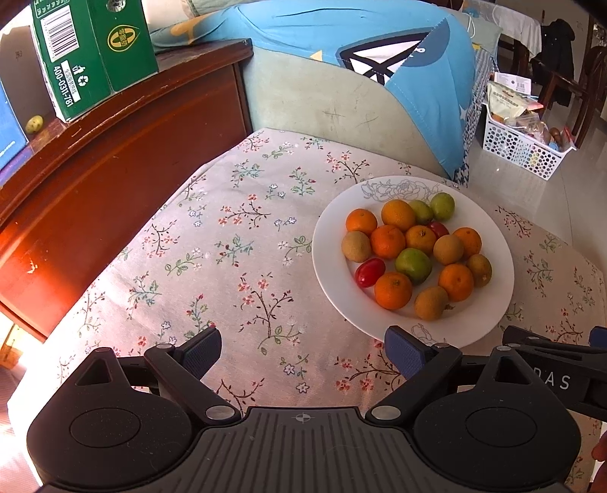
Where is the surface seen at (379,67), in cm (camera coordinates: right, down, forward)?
(8.5, -22.1, 25.8)

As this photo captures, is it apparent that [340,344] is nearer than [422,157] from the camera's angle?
Yes

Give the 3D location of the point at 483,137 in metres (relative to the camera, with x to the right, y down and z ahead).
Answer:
(0.778, -0.544, 0.963)

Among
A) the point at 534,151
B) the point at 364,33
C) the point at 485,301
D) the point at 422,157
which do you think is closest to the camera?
the point at 485,301

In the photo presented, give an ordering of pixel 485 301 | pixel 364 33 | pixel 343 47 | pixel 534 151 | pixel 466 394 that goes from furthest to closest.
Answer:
pixel 534 151, pixel 343 47, pixel 364 33, pixel 485 301, pixel 466 394

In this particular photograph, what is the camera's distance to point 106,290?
0.872ft

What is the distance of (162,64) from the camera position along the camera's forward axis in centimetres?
27.1

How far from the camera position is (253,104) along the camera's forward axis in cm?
40.0

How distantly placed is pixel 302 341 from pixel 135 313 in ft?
0.563

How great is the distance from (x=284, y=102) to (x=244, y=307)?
0.303 metres

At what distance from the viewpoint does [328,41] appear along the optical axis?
263 mm

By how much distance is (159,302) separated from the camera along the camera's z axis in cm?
25.6

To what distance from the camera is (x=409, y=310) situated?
0.224 m

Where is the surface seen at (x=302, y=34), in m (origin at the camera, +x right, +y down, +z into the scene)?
(-0.002, -0.284, 0.269)

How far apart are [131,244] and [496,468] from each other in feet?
1.213

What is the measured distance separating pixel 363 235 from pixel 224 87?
29.3 cm

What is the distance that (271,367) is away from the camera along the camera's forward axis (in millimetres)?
214

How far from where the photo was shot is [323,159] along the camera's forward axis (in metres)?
0.355

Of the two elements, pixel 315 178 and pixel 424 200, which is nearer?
pixel 424 200

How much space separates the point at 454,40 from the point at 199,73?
297 mm

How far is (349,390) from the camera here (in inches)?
7.78

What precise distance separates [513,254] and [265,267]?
0.878 ft

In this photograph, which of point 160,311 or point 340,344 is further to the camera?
point 160,311
